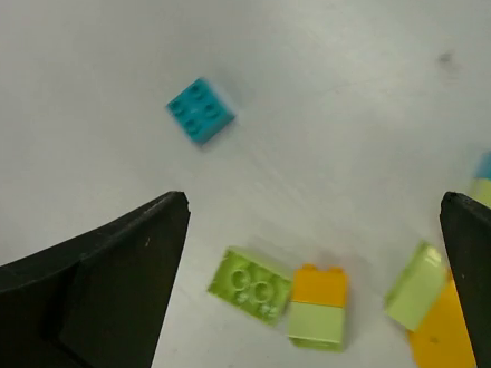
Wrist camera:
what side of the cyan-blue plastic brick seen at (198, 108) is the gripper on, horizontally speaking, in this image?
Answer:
right
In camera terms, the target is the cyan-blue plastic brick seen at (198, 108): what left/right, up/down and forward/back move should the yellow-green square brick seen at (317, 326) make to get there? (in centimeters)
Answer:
7.9 left, 12.6 up, 4.4 forward
